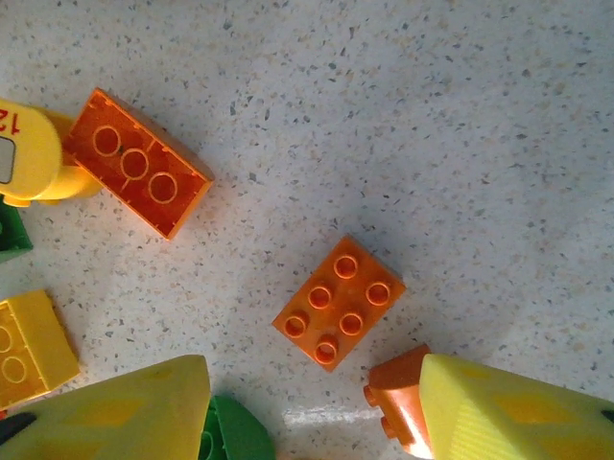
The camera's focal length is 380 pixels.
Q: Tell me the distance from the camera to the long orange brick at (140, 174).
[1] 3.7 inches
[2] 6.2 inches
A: [2] 6.2 inches
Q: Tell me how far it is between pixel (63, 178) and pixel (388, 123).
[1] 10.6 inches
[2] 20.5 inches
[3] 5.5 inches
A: [3] 5.5 inches
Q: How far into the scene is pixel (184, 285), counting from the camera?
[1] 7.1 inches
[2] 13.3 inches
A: [1] 7.1 inches
